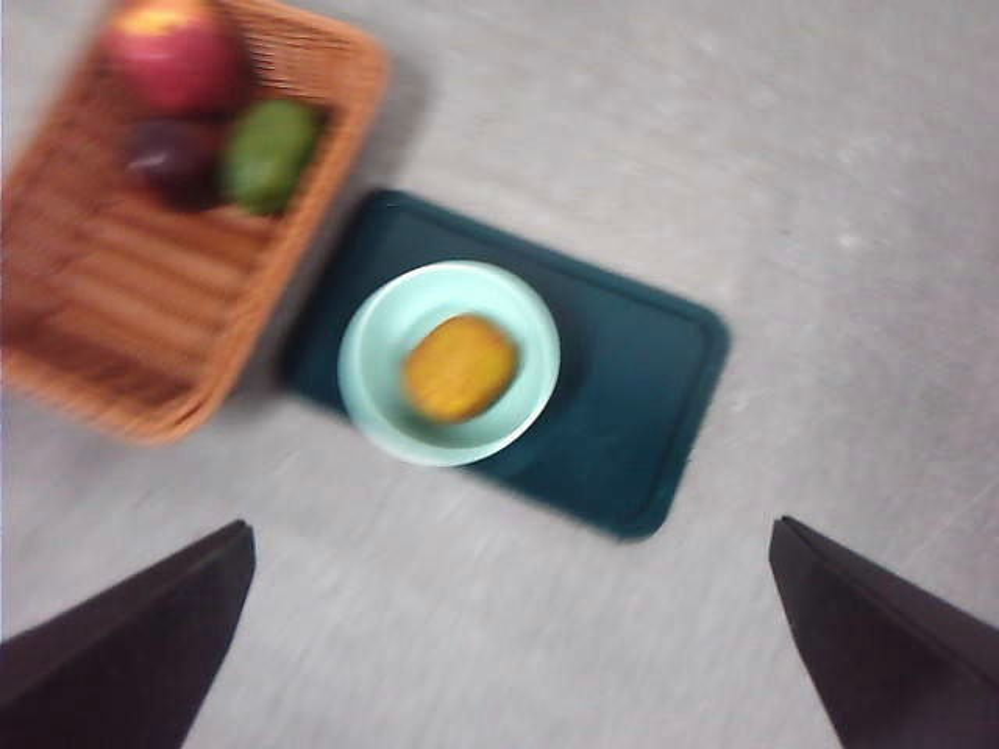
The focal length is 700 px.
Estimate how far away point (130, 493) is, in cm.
44.9
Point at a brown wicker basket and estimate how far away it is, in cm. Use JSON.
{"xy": [149, 234], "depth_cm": 48.3}
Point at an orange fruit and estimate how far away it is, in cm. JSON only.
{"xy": [461, 367], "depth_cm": 41.4}
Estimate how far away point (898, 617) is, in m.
0.087
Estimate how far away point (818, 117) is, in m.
0.502
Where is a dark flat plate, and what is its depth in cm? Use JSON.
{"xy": [640, 392], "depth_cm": 45.2}
